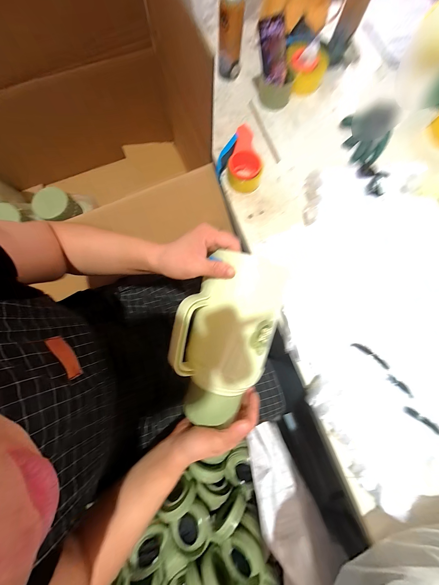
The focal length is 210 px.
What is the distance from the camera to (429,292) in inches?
20.03

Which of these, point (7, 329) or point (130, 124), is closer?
point (7, 329)

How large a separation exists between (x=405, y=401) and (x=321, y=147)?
0.663 meters

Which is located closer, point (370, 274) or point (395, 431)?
point (395, 431)

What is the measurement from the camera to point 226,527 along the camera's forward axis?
67.0 centimetres

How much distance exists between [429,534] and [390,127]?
93.6 centimetres

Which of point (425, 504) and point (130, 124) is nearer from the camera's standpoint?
point (425, 504)

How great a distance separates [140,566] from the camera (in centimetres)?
65.7

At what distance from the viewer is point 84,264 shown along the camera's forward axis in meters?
0.358

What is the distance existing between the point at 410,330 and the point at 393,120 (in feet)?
2.009

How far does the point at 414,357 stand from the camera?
1.546 ft

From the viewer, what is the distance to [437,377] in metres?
0.457

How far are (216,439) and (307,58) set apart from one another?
0.949 metres

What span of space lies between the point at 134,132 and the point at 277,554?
51.29 inches

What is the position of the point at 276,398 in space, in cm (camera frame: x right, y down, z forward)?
(11.3, 21.0, 42.4)

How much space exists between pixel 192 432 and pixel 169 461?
0.049 meters

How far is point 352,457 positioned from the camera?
0.436 meters

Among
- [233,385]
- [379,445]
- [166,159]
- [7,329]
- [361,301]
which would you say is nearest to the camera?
[7,329]

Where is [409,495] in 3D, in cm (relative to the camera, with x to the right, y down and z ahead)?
(35.6, 38.0, 39.9)

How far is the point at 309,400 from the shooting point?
0.440 meters

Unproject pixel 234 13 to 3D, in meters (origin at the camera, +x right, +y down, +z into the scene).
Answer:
(0.036, -0.659, 0.505)

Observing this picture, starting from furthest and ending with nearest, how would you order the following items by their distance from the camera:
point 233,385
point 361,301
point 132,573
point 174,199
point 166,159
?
point 166,159, point 132,573, point 174,199, point 361,301, point 233,385

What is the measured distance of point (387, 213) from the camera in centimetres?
53.3
